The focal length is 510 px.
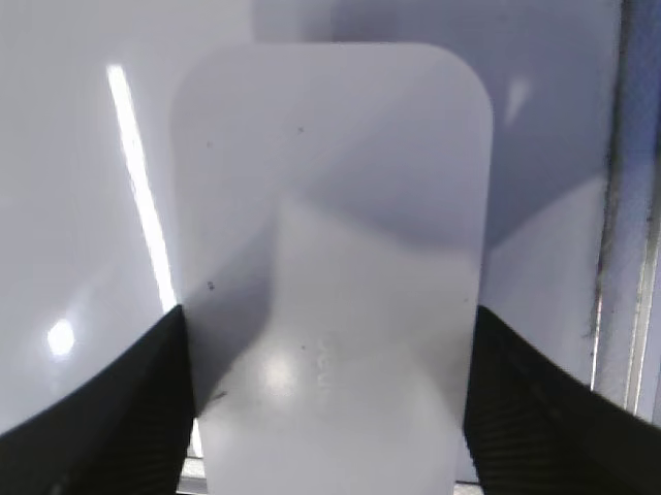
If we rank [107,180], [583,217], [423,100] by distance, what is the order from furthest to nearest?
[107,180]
[583,217]
[423,100]

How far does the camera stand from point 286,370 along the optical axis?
11.3 centimetres

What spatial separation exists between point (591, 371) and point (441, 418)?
0.069 meters

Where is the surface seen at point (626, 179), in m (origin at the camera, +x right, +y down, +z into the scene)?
(0.078, -0.013, 0.135)

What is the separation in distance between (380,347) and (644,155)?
8.6 cm

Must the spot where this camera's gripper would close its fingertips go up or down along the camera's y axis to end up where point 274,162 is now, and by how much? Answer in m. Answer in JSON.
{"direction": "up", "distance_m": 0.038}

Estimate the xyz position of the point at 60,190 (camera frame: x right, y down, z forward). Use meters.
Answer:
(-0.096, -0.014, 0.180)

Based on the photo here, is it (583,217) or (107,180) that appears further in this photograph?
(107,180)

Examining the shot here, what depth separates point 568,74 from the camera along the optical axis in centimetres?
12.7

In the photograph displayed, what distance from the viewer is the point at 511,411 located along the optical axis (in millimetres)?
84

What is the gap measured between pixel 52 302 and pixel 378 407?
14.9cm

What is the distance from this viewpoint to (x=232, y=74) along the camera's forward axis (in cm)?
9.4

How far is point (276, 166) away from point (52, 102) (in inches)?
4.34

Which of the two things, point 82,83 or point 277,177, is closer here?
point 277,177

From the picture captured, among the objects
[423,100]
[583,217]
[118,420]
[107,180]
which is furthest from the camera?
[107,180]

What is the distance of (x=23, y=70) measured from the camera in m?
0.165

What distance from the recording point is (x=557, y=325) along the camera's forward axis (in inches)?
6.22

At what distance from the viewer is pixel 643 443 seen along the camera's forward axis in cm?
6.5

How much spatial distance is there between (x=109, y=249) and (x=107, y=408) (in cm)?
12.1

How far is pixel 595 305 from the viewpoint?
0.499 feet

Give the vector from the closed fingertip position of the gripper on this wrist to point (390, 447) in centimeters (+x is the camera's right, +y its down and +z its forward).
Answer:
(1.5, 2.7, 0.1)

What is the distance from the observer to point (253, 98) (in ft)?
0.311

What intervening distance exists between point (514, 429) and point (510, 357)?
12 mm

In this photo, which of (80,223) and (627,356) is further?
(80,223)

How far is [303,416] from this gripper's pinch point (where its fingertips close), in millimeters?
19

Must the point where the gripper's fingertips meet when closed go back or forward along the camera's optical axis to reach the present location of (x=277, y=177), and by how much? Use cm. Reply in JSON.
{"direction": "back", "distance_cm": 2.2}

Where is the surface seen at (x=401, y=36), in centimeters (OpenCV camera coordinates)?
(1.7, -4.9, 13.0)
